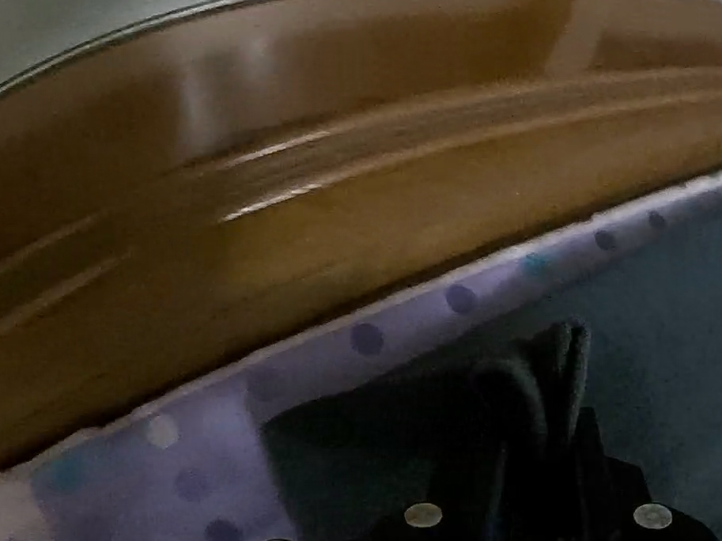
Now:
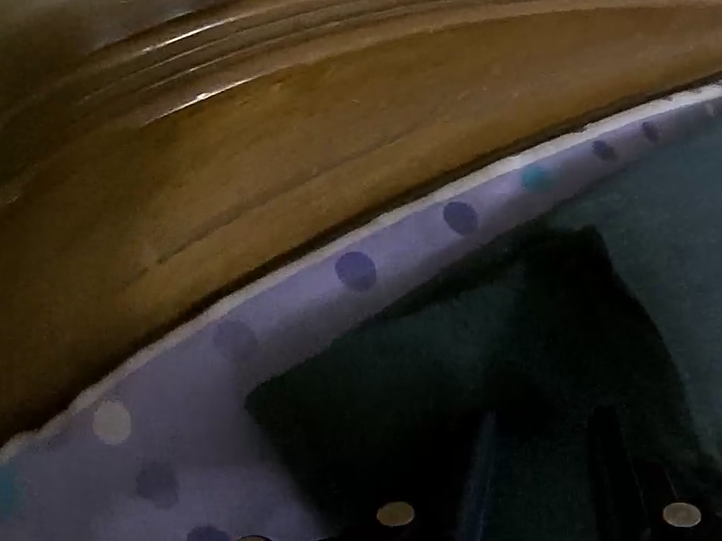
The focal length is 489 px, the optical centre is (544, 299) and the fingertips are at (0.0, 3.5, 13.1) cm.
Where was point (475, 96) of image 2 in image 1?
[482, 197]
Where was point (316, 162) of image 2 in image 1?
[337, 254]
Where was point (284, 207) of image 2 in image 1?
[311, 286]
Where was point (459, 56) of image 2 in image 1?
[464, 168]
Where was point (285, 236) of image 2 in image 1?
[312, 306]
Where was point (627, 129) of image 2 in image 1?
[634, 218]
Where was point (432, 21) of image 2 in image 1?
[437, 144]
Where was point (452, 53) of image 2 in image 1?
[457, 166]
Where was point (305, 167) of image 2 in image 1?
[328, 258]
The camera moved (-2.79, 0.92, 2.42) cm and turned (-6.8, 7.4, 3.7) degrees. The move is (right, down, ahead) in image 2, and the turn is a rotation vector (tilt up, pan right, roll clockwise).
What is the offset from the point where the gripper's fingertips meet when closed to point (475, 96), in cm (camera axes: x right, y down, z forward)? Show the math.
Match in image 1: (482, 197)
Lens distortion: significant, but it mostly cancels in the depth
With the camera's turn undone = (482, 197) rotated by (6.8, -7.4, -3.7) degrees = (404, 138)
Parallax in x = 404 - 475 = -71 px
Pixels from centre = 404 - 544 = -140 px
Depth = (focal length * move right - pixels from centre * move ahead) / parallax = (489 * (-2.79) - (-140) * 2.42) / (-71) = (-1364.31 - (-338.8)) / (-71) = -1025.51 / (-71) = 14.4 cm
Right of the camera: about -2.2 cm
Down from the camera: about -6.4 cm
Offset = (right, down, depth) - fingertips = (-2.2, -6.4, 14.4) - (0.0, 3.5, 13.1) = (-2.2, -9.9, 1.3) cm
Between the fingers? no
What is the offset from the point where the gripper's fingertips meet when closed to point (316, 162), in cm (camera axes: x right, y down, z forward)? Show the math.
Match in image 1: (337, 254)
Lens distortion: too large to triangulate
Depth: about 11.8 cm
Right of the camera: about -6.2 cm
Down from the camera: about -3.7 cm
Offset = (right, down, depth) - fingertips = (-6.2, -3.7, 11.8) - (0.0, 3.5, 13.1) = (-6.2, -7.2, -1.3) cm
Between the fingers? no
